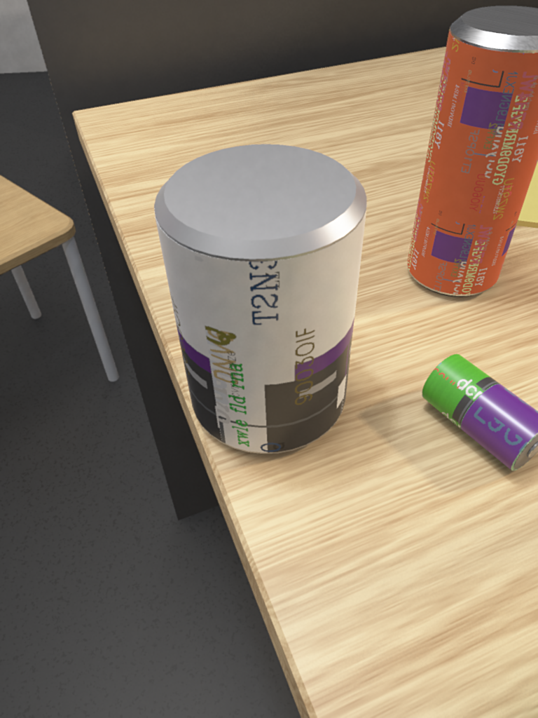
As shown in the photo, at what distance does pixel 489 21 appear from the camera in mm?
238

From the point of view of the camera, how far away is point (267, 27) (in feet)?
1.929

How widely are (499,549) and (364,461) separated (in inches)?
2.44

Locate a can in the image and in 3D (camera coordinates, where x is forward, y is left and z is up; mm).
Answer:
[263, 289], at (177, 2, 22)

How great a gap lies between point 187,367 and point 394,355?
11.3 centimetres

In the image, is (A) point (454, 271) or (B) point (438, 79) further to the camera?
(B) point (438, 79)

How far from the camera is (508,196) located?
270 mm

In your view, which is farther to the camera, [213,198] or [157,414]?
[157,414]

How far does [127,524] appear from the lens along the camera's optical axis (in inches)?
45.81

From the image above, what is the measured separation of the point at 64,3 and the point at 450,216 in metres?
0.439

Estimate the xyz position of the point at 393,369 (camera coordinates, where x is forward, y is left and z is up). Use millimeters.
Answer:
(279, -63, -5)

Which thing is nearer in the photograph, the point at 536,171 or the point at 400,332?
the point at 400,332

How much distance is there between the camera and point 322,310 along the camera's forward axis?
0.191 meters

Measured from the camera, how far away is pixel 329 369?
8.57 inches

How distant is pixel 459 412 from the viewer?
0.239 m

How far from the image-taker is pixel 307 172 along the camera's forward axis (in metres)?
0.197

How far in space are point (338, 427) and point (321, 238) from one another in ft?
0.358

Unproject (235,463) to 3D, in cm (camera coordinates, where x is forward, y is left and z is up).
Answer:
(24.3, 1.5, -4.6)
